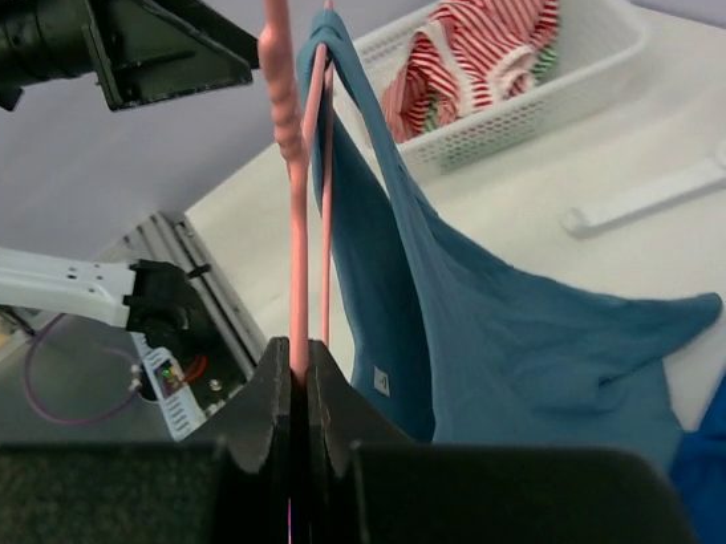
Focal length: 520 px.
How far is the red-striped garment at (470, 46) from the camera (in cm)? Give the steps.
Real size ~ 21.8 cm
Edges: (394, 79), (557, 9)
Size in pixels = sqrt((557 - 394)**2 + (79 - 9)**2) = 177 px
Distance = focal length * real size / size in pixels = 520 * 21.8 / 177 = 64.0 cm
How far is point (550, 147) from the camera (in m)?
0.658
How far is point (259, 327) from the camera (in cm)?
69.2
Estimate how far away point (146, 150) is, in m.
0.844
